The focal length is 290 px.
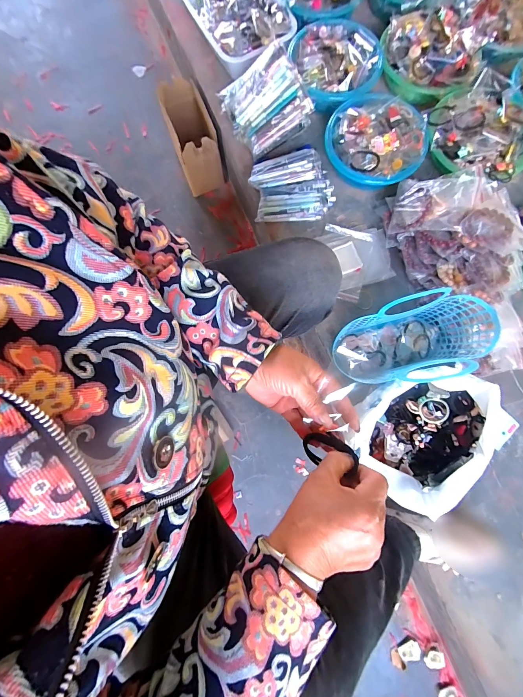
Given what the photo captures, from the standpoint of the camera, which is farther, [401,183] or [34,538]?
[401,183]

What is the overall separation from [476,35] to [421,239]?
480 mm

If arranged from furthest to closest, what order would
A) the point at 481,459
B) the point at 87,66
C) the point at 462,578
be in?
the point at 87,66 → the point at 462,578 → the point at 481,459

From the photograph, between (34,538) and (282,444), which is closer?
(34,538)

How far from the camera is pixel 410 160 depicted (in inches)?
24.83

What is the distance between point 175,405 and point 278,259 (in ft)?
0.902

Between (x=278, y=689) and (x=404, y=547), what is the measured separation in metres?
0.372

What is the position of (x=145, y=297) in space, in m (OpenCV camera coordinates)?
(-0.082, -0.036, 0.208)

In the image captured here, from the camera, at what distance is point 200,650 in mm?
232

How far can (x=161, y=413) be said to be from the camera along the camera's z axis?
8.78 inches

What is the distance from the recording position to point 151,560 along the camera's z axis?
8.23 inches

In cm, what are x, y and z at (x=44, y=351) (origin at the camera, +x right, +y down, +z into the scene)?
(-11.8, 0.2, 16.3)

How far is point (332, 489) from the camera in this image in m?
0.263

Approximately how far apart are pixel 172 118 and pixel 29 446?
0.973 m

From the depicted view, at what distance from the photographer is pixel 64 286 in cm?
16.5

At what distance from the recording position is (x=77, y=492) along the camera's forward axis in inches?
5.46

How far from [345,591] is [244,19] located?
3.853 ft

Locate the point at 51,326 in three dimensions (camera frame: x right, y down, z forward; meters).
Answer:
(-0.118, -0.012, 0.169)

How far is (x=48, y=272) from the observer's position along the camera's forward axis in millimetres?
162

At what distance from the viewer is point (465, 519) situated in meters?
0.549

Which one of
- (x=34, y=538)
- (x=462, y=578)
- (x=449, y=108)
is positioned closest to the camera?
(x=34, y=538)

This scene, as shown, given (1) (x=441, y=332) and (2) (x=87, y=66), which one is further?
(2) (x=87, y=66)

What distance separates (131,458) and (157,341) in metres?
0.084
